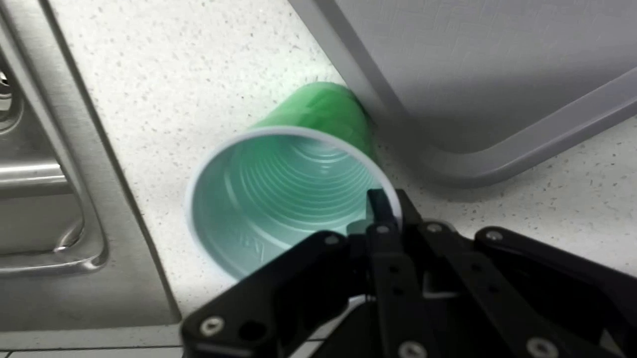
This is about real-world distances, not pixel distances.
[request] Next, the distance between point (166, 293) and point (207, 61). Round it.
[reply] Around 23 cm.
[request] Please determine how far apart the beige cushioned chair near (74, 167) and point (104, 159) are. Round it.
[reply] Not in this picture.
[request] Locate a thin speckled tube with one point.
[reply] Not in frame.
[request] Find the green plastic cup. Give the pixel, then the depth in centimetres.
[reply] (293, 183), 22 cm
